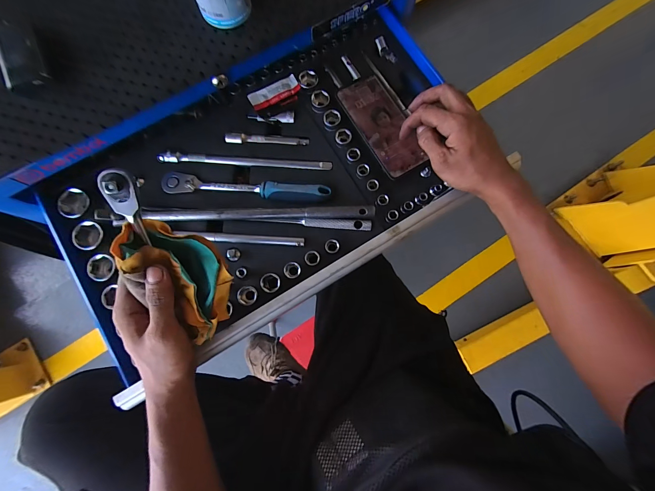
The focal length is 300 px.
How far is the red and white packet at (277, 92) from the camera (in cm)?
45.8
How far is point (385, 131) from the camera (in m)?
0.43
